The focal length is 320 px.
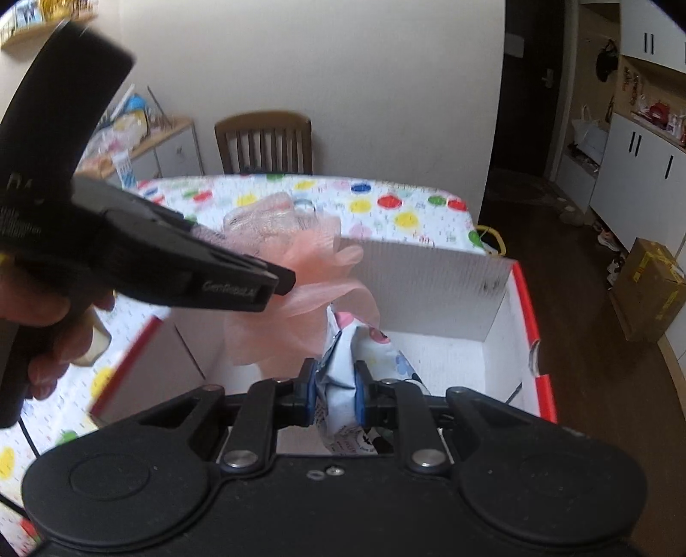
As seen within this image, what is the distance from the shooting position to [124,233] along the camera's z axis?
0.265ft

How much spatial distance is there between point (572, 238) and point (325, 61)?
196.2cm

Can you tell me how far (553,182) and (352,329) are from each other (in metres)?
3.169

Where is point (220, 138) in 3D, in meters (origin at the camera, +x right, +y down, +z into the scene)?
(-0.501, -0.666, 1.200)

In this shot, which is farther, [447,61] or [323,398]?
[447,61]

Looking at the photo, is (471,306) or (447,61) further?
(447,61)

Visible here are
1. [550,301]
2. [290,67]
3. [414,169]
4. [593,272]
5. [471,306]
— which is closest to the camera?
[471,306]

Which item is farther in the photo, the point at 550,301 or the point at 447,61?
the point at 550,301

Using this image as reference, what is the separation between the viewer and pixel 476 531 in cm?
3.6

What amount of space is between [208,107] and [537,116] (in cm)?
265.3

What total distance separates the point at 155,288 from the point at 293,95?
1278 millimetres

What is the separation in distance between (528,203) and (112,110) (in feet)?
9.040

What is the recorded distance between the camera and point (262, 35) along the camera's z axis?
920mm

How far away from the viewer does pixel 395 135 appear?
45.47 inches

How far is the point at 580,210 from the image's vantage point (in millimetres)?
1949

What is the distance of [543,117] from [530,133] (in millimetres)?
223

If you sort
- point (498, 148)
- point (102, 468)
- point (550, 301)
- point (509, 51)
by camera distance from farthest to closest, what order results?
point (498, 148), point (509, 51), point (550, 301), point (102, 468)

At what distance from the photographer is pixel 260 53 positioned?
0.974 m

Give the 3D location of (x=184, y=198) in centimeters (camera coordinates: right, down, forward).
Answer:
(-32.6, -20.2, 60.9)

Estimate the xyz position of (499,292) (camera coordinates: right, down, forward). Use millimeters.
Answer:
(149, 0, 266)

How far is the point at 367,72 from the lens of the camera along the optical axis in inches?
39.15

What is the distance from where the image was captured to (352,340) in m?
0.143

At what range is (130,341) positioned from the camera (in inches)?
12.91
